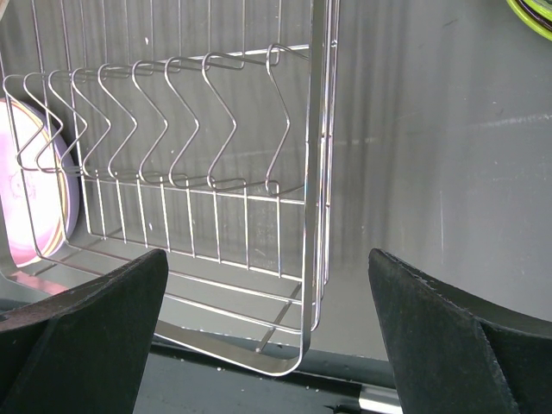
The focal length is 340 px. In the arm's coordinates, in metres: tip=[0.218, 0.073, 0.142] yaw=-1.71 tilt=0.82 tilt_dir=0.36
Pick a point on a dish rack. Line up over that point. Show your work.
Dish rack: pixel (191, 109)
Going straight down, the gripper lands at: (346, 209)
Offset right in the image ≈ -0.148 m
Offset up in the image ≈ 0.081 m
Image right, in the arm's axes = (cos(yaw), sin(yaw)) = (cos(-1.71), sin(-1.71)) = (-0.139, -0.990)
Image up, in the arm's axes = (-sin(yaw), cos(yaw)) = (0.990, -0.139)
Move = offset right · image right + offset up · image up = -0.148 · (-0.139, -0.990) + 0.081 · (0.990, -0.139) = (0.101, 0.135) m
New position = tip + move = (0.218, 0.073) + (0.101, 0.135) = (0.319, 0.208) m
Length of the move = √(0.101² + 0.135²) = 0.169 m
Lined up before the move (within 0.02 m)? 0.169 ≥ 0.02, so no
